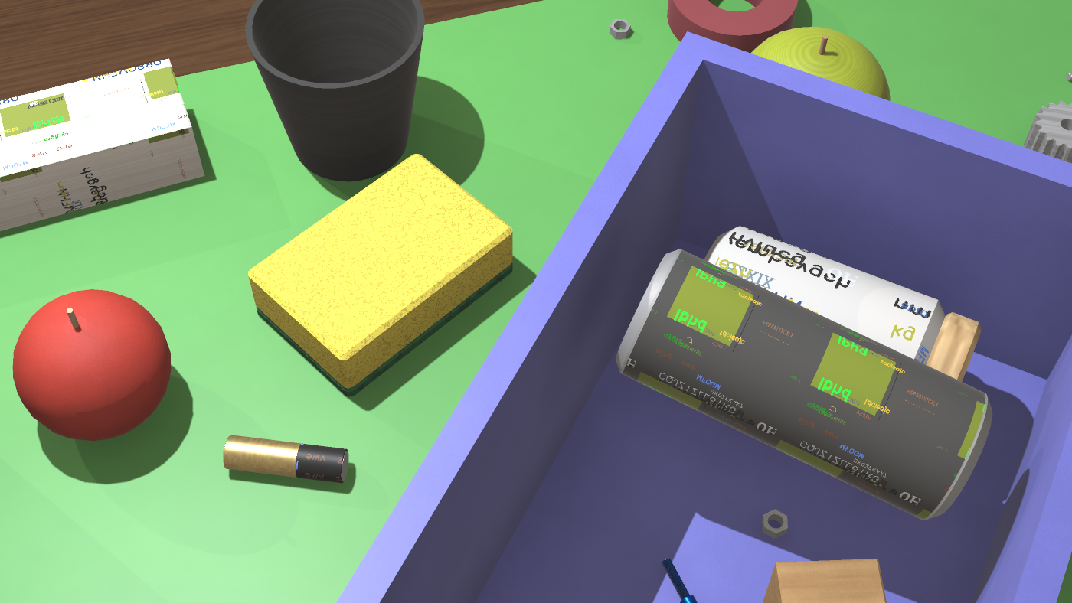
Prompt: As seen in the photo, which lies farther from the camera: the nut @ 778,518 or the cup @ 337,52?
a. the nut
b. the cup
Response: b.

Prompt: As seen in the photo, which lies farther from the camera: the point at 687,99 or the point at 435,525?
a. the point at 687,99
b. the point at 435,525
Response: a.

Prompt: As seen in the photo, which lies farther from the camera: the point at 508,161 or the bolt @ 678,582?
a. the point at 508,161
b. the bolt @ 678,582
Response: a.

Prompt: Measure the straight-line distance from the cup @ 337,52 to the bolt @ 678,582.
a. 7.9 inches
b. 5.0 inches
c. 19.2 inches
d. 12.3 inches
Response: d.

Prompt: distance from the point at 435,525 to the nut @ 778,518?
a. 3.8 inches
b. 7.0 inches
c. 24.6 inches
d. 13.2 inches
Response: b.

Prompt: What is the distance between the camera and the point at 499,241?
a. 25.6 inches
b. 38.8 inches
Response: a.

